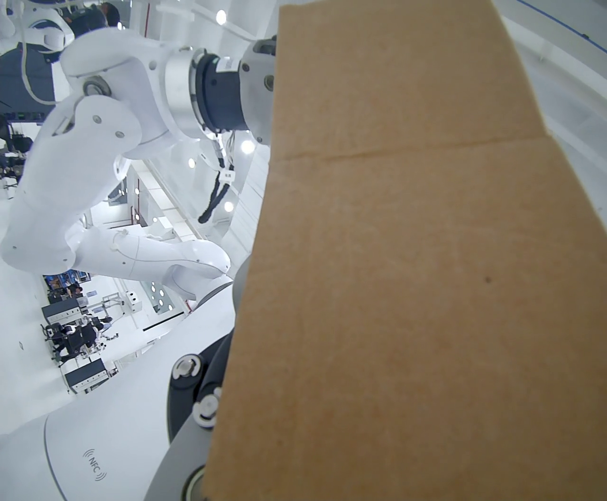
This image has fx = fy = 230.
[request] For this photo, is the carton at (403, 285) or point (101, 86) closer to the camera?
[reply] The carton at (403, 285)
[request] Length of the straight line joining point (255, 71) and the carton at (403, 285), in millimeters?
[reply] 185 mm
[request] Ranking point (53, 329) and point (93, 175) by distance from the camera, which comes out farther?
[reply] Point (53, 329)
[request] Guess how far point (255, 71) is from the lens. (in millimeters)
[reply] 159 mm
